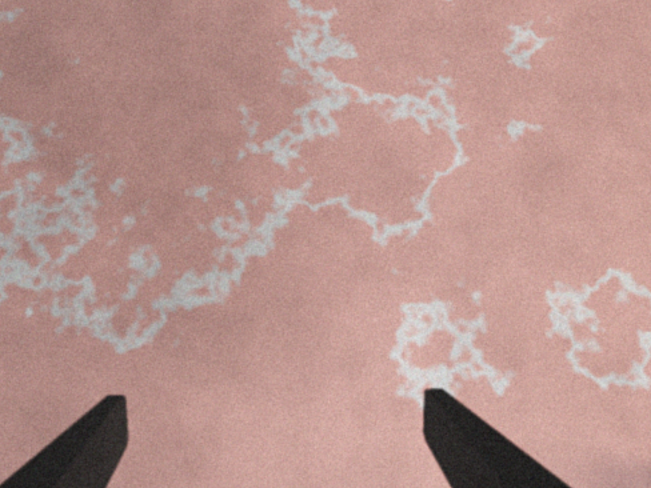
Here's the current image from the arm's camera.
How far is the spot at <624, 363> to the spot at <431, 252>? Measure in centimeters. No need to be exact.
roughly 12 centimeters
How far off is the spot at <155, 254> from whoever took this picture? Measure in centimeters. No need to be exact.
roughly 24 centimeters
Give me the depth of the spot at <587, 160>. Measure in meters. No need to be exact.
roughly 0.29 meters
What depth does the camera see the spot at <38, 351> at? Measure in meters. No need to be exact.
roughly 0.22 meters
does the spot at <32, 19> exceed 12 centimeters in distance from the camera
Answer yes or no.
yes
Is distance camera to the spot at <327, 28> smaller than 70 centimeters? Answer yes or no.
yes
